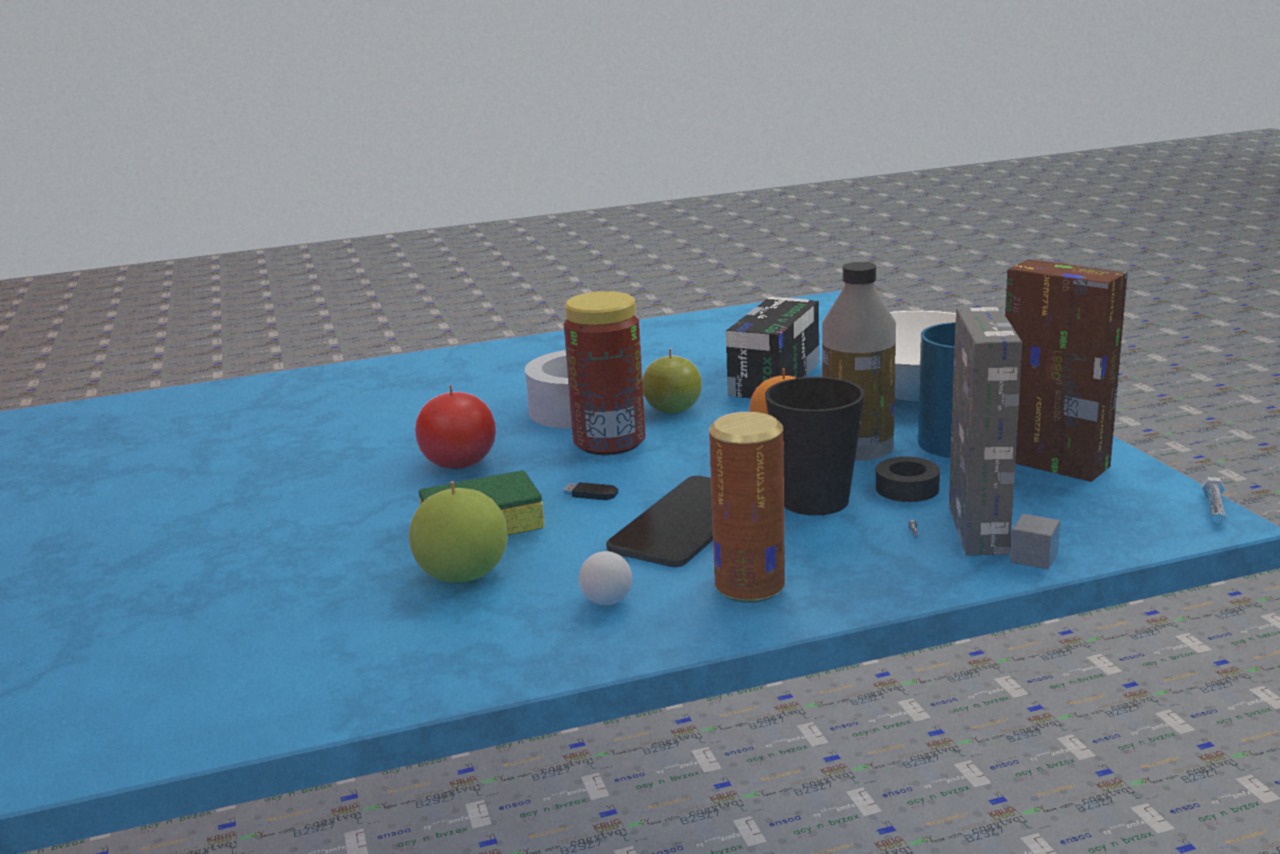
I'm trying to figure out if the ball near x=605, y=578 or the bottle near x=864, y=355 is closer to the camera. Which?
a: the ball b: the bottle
a
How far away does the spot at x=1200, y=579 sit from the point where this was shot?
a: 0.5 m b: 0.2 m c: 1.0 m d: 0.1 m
c
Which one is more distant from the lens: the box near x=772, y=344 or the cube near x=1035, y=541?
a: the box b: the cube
a
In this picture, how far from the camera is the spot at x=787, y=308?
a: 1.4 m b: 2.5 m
a
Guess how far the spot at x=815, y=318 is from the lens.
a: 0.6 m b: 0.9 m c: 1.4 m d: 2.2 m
c
